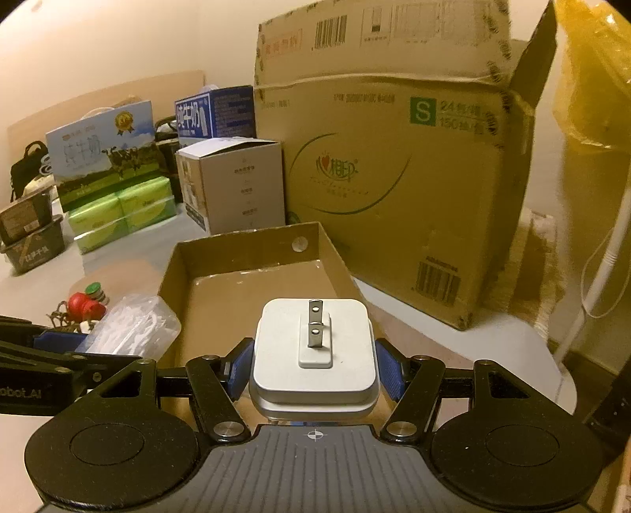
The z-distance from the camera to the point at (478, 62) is 183 millimeters.
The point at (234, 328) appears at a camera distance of 343 millimeters.
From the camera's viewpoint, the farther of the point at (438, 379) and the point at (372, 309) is the point at (372, 309).
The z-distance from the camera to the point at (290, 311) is 133 millimeters.
